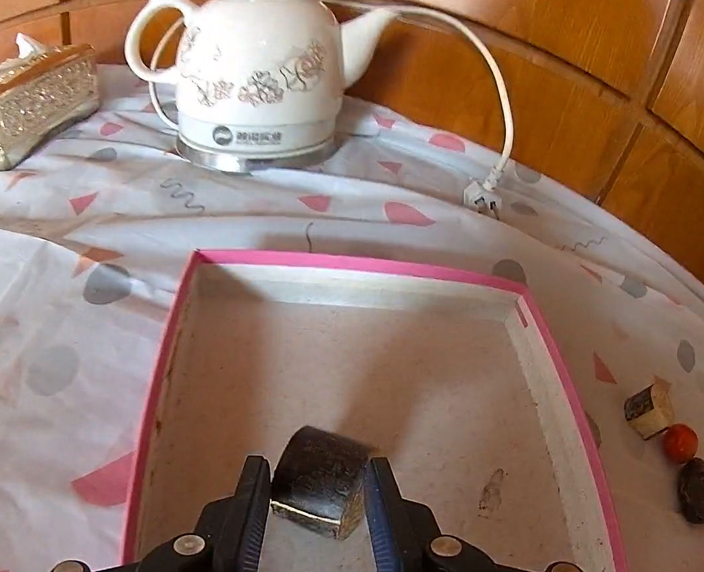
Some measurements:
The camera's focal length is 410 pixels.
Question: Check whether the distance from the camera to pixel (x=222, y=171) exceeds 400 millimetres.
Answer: no

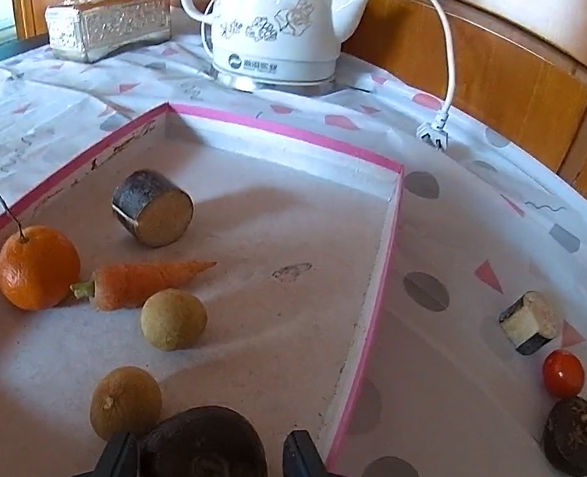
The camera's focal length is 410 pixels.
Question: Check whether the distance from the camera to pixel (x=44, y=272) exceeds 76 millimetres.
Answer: yes

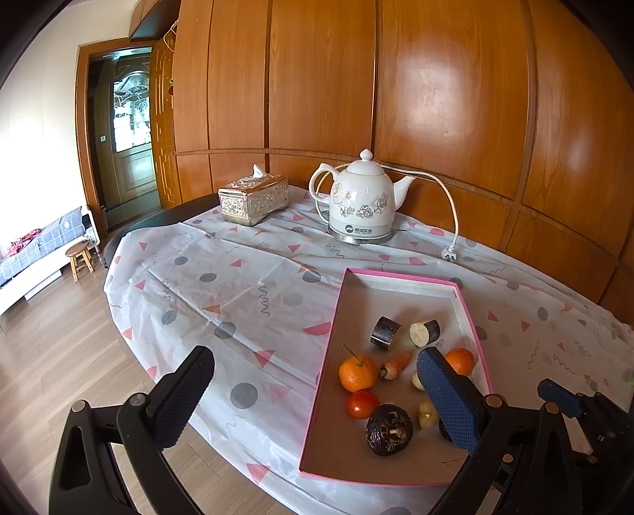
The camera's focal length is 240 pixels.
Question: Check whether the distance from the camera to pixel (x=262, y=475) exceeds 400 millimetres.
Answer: no

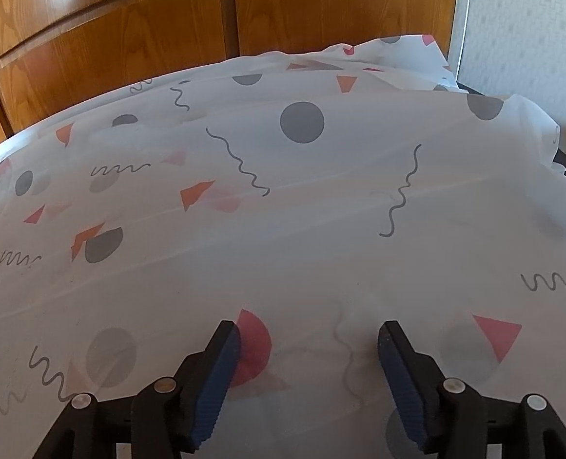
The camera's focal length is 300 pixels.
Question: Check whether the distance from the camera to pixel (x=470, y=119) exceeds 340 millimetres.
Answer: no

